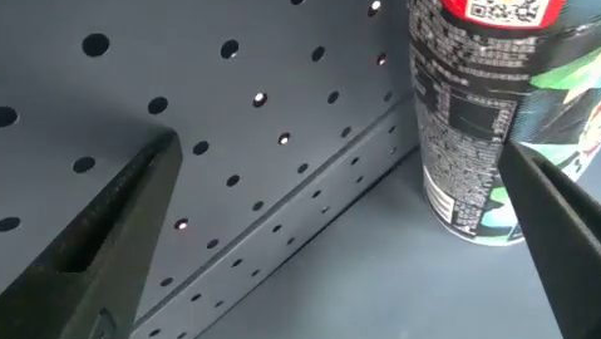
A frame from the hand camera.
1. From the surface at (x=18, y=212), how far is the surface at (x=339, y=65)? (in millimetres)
roughly 108 mm
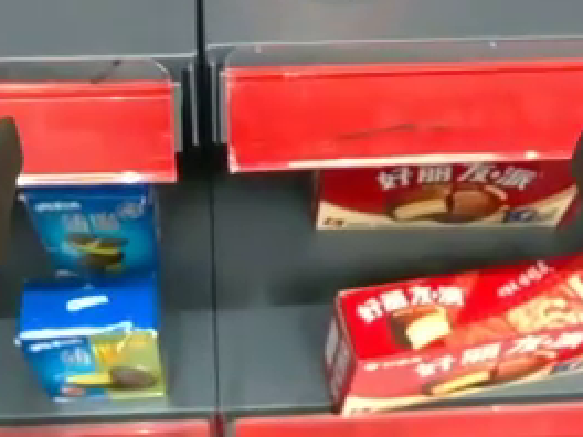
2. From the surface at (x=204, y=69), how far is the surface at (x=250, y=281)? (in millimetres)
roughly 398 mm
